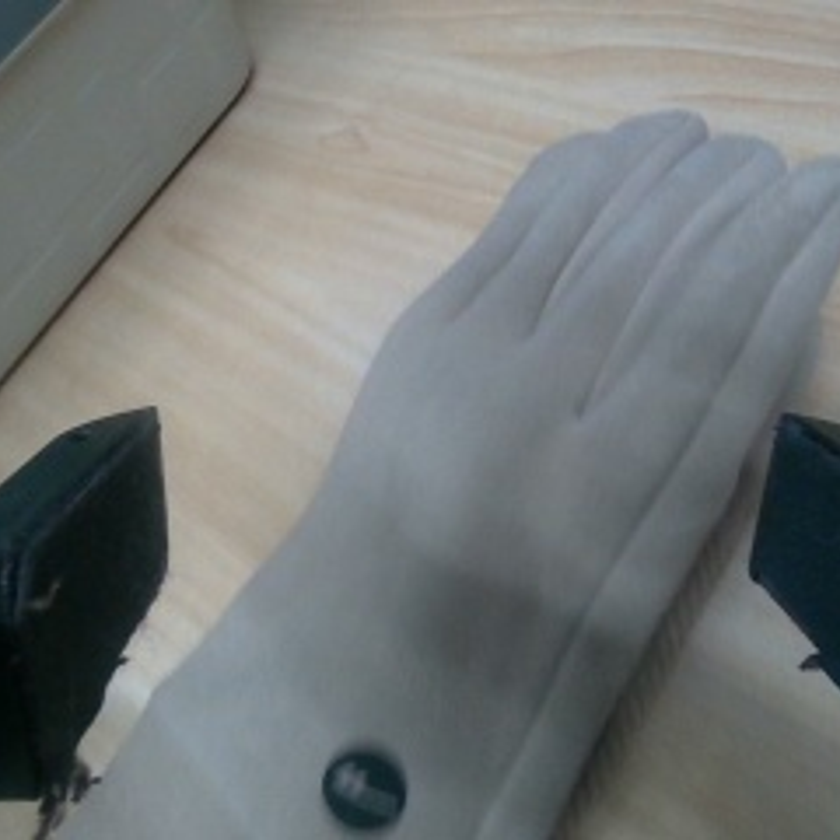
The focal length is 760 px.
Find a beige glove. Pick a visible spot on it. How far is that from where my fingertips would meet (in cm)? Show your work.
Where the fingertips would meet: at (443, 477), depth: about 11.2 cm
Beige glove: at (386, 705), depth: about 14.1 cm
Ahead = object depth - fingertip depth = 14.1 - 11.2 = 2.9 cm
Right of the fingertips: about -0.8 cm
Down from the fingertips: about 4.4 cm
Total distance = sqrt(ahead^2 + right^2 + down^2) = sqrt(2.9^2 + (-0.8)^2 + 4.4^2) = 5.3 cm
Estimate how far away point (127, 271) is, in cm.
26.4
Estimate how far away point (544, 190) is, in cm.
18.2
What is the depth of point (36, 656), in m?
0.07
